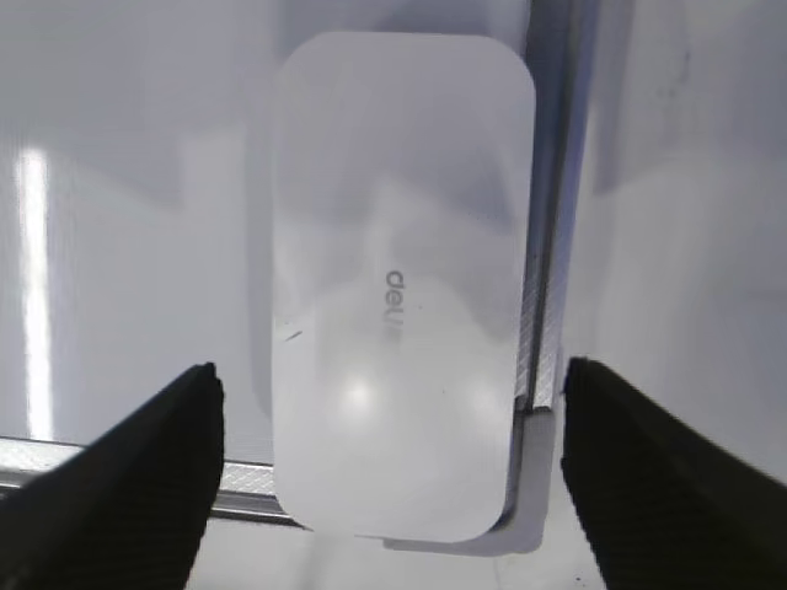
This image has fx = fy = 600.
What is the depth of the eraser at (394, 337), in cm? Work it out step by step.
Actual size ≈ 12.7 cm
Endpoints: (385, 536), (408, 35)
Size in pixels = √((408 − 385)² + (536 − 35)²) = 502 px
Depth = focal length × actual size / size in pixels = 600 × 12.7 / 502 = 15.2 cm
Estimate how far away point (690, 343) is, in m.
0.185
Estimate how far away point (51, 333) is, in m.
0.187
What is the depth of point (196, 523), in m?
0.098
